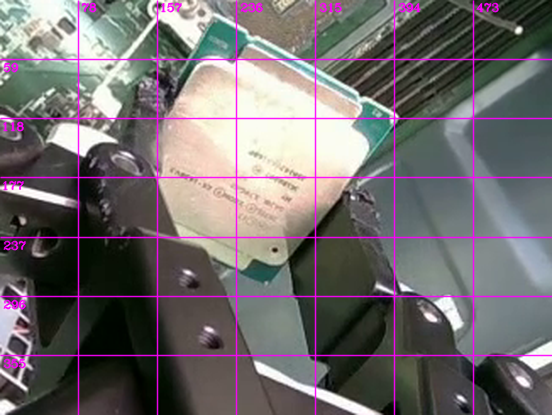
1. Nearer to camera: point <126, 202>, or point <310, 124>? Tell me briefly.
Point <126, 202> sits closer.
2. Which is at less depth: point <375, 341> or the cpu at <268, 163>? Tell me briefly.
Point <375, 341>.
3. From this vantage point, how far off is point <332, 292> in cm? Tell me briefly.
Close to 14.1 centimeters.
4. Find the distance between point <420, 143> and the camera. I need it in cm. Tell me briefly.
Estimated at 31.4 centimeters.
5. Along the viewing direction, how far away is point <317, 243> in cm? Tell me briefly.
The depth is 15.4 centimeters.
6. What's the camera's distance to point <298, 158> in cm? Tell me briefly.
I'd say 14.6 centimeters.
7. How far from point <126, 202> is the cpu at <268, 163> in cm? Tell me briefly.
It's about 5.0 centimeters.
